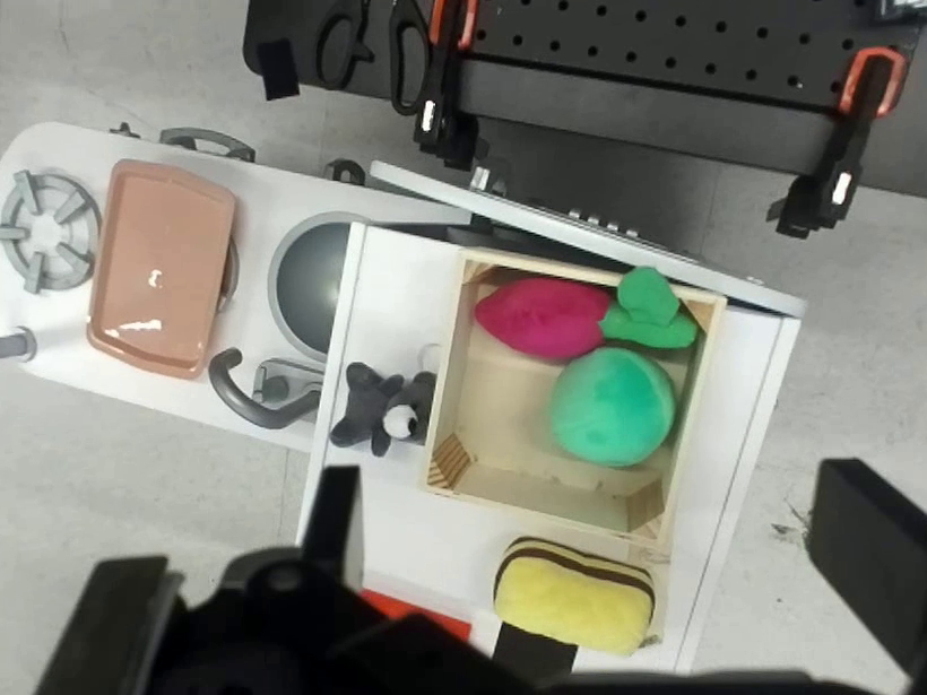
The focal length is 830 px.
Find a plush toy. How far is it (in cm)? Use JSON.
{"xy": [572, 602], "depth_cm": 45.7}
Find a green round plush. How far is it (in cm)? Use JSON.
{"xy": [612, 407], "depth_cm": 41.4}
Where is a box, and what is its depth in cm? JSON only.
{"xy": [500, 425], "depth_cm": 49.7}
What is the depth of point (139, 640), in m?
0.099
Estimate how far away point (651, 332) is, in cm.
40.9
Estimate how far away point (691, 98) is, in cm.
54.9
